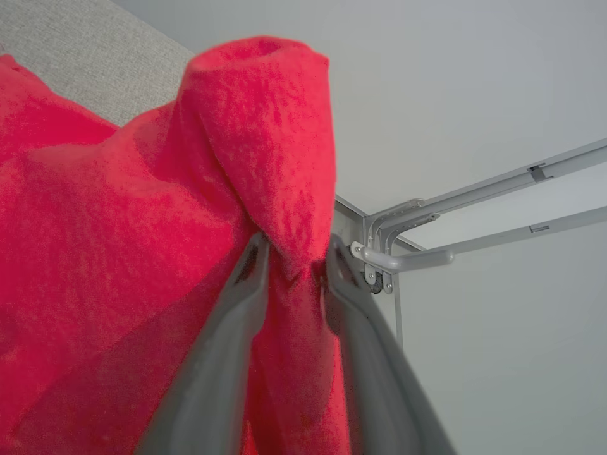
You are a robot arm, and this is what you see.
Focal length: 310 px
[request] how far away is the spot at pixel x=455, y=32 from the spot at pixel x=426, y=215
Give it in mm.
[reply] About 469 millimetres.
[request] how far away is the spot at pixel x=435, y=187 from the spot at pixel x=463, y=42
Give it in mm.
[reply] About 392 millimetres.
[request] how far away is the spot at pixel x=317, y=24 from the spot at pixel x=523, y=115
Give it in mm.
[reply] About 427 millimetres.
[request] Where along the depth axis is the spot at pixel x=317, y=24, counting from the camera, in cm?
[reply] About 46 centimetres.
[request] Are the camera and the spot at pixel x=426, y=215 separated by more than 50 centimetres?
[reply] Yes.
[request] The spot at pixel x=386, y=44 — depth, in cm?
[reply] About 48 centimetres.
